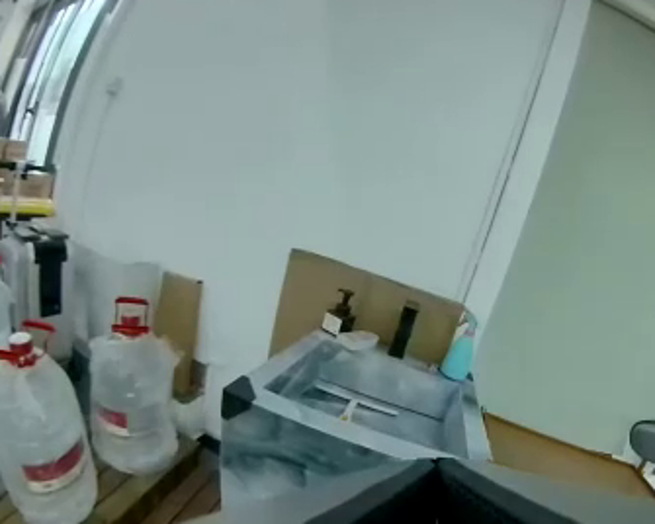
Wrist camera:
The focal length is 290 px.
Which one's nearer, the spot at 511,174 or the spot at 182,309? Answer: spot at 511,174
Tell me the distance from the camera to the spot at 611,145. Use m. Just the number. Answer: 0.779
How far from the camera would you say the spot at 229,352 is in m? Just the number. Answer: 1.157
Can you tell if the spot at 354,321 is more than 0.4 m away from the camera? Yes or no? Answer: Yes
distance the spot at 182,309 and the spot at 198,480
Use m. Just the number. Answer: 0.672
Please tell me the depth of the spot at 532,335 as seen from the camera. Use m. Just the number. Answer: 0.900
